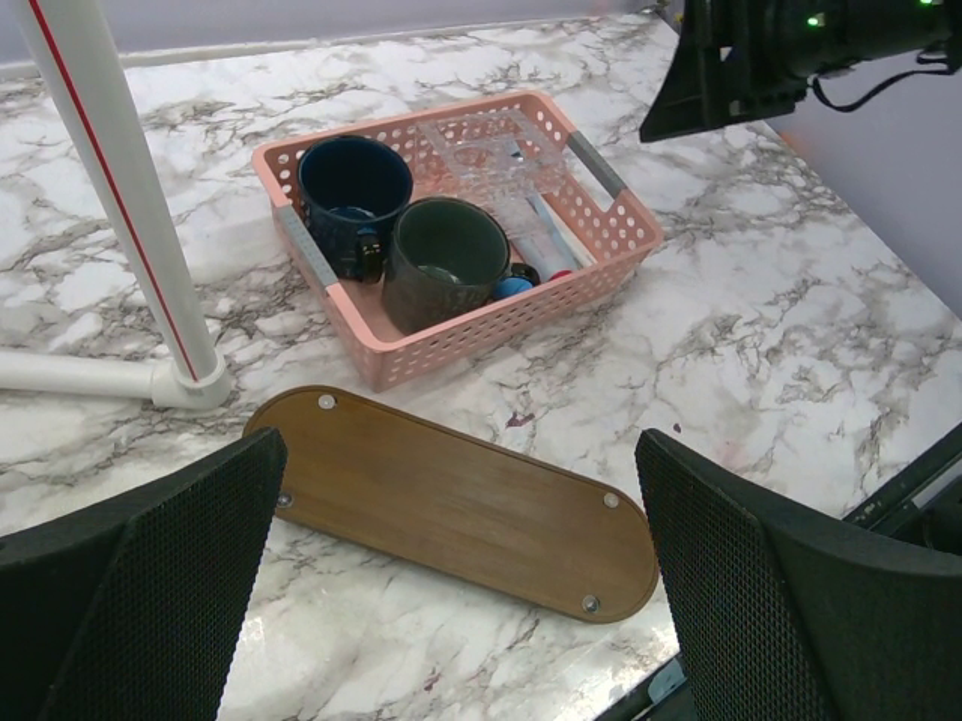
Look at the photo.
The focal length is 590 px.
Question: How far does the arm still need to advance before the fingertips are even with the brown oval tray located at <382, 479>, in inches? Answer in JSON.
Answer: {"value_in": 4.8}

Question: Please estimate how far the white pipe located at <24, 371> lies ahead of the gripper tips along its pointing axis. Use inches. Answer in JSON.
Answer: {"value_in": 6.6}

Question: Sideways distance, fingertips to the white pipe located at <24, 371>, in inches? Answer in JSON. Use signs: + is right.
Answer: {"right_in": -11.9}

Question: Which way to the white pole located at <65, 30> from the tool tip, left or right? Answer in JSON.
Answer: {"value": "left"}

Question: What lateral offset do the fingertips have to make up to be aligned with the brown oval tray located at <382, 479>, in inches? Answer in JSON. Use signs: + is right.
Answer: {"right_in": -2.6}

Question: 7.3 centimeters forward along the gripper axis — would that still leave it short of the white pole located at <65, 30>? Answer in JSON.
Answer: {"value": true}

